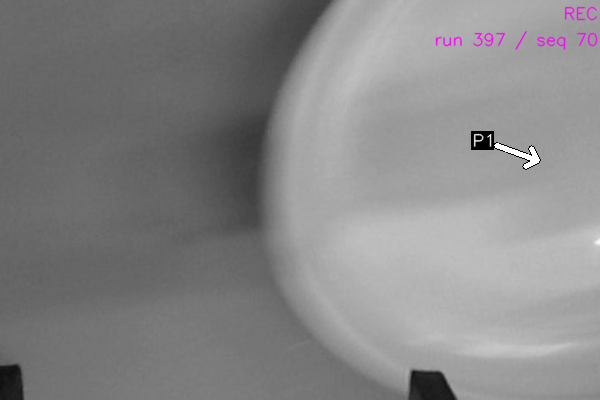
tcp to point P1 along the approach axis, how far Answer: 5.1 centimetres
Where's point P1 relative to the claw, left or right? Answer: right
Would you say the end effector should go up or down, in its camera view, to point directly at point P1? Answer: up
